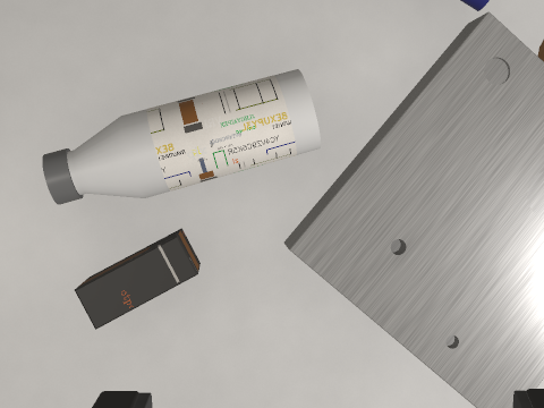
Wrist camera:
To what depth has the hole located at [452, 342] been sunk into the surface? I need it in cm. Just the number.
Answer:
0.8
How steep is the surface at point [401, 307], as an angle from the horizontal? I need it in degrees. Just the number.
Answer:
0
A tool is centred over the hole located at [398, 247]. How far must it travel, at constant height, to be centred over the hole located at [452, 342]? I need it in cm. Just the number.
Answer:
6.6
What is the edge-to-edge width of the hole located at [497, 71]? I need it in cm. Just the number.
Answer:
1.7
